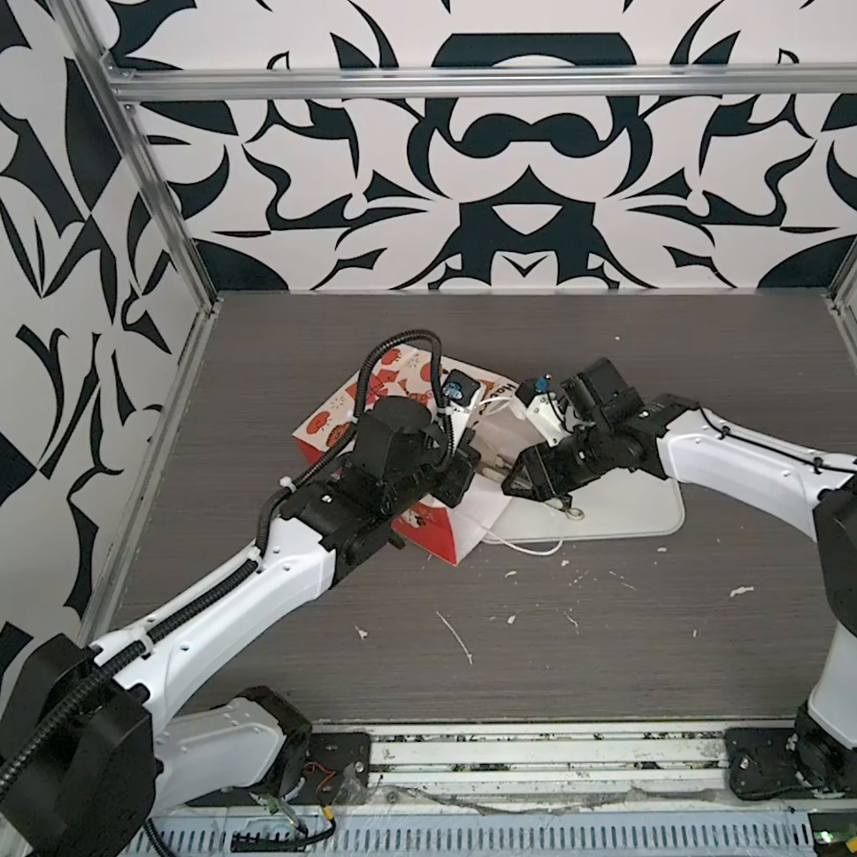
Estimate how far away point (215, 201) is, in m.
1.12
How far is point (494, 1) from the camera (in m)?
0.89
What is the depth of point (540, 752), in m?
0.76
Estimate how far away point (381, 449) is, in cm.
60.0
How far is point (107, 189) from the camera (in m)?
0.98
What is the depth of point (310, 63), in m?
0.95
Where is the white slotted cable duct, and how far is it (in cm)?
(183, 839), 71.2 cm
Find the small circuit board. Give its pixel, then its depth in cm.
(841, 839), 71.8 cm
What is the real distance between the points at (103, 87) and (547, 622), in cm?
94.9
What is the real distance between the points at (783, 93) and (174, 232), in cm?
99.5
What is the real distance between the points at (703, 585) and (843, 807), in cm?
26.7
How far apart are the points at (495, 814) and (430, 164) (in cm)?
89.0
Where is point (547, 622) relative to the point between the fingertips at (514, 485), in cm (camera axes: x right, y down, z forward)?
4.3, 17.3, -1.8
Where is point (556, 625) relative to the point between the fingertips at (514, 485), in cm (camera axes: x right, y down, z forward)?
5.4, 17.7, -1.8
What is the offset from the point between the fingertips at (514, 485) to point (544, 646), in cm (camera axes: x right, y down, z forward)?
3.7, 19.9, -3.0
